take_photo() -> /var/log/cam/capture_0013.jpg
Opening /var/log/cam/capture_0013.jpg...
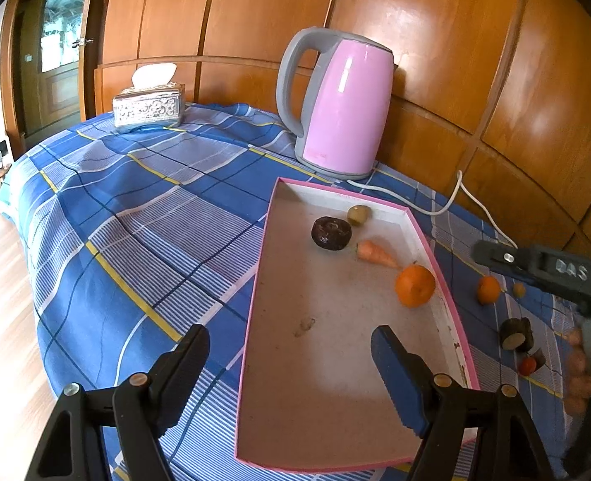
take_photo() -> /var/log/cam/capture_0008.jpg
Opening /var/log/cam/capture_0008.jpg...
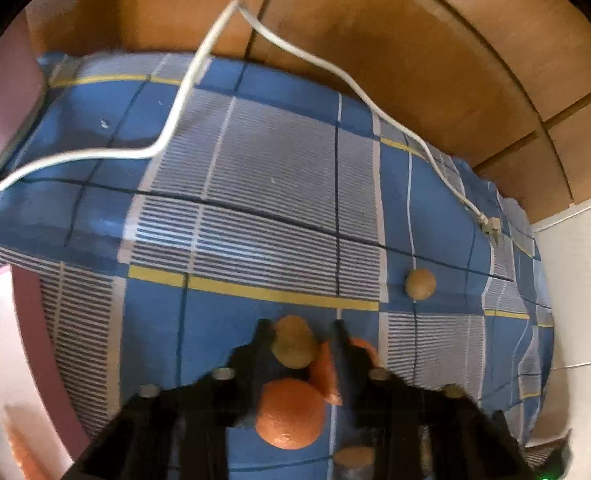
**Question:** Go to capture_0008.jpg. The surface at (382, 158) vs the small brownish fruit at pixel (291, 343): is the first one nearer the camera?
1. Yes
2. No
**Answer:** 2

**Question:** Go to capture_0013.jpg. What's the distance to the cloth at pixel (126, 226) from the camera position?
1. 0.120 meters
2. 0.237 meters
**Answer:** 2

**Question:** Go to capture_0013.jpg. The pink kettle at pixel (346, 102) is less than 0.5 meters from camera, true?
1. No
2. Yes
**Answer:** 2

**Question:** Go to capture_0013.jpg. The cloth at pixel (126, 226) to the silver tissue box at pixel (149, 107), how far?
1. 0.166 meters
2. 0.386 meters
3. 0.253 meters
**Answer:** 2

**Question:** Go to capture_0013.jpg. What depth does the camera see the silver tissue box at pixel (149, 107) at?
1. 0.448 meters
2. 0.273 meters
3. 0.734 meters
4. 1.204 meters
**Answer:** 1

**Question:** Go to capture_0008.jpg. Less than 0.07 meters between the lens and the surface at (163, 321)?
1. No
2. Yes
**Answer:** 1

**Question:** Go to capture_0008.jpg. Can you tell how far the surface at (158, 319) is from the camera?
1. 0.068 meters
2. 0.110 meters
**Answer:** 2

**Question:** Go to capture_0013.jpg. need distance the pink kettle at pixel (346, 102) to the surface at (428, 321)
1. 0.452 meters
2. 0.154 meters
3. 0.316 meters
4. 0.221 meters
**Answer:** 3

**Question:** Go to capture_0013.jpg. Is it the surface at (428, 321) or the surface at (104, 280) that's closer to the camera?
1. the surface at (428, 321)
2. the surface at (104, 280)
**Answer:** 2

